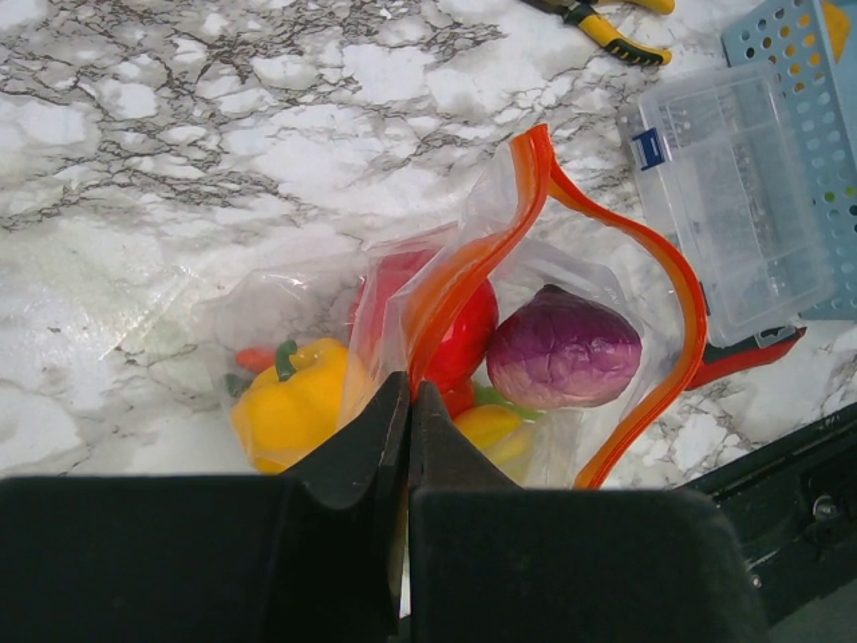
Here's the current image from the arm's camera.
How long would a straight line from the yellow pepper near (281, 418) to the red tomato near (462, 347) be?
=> 9.5 cm.
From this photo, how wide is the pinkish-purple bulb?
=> 6.5 cm.
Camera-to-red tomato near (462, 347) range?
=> 24.3 cm.
